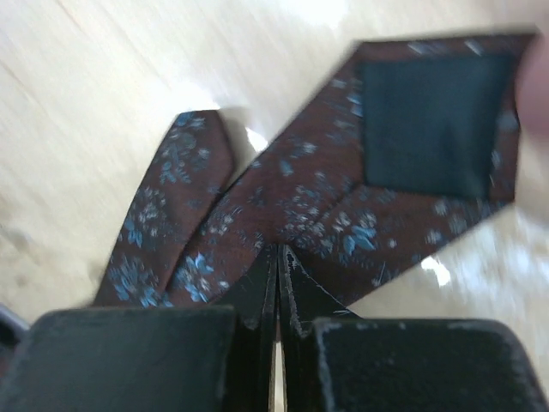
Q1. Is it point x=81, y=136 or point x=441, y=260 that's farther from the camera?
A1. point x=81, y=136

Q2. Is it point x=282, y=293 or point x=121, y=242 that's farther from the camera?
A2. point x=121, y=242

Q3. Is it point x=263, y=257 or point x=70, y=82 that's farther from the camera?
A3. point x=70, y=82

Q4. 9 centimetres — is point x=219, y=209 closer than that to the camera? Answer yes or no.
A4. No.

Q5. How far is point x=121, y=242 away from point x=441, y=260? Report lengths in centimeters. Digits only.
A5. 14.7

